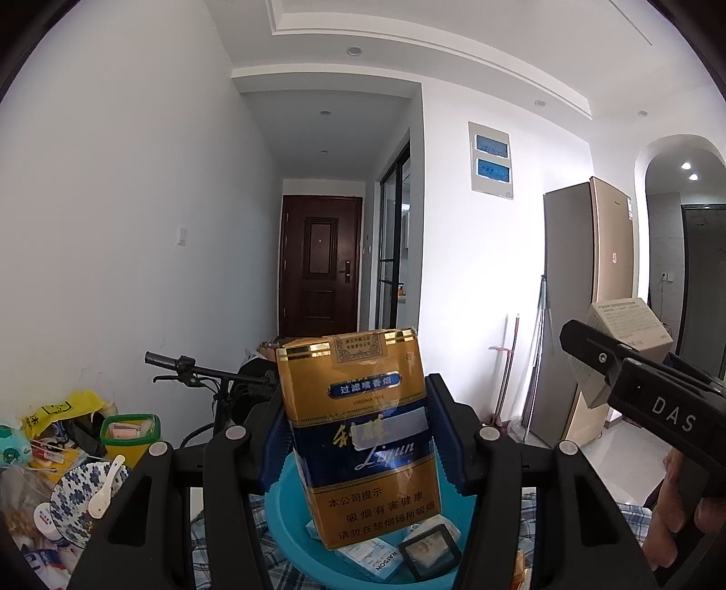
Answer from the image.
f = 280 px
The surface at (542, 310) is at a depth of 1.63 metres.
Between the surface at (380, 541) and the surface at (206, 170), the one that lies farther from the camera is the surface at (206, 170).
The surface at (253, 321) has a depth from the camera of 2.70 metres.
